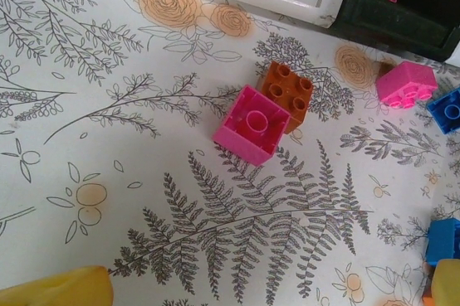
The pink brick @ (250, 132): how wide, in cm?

3.1 cm

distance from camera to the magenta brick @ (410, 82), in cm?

23.6 cm

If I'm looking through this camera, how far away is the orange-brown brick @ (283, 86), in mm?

197 mm

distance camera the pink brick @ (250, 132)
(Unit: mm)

174 mm

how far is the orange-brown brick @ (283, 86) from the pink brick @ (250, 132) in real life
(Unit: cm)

4.2 cm

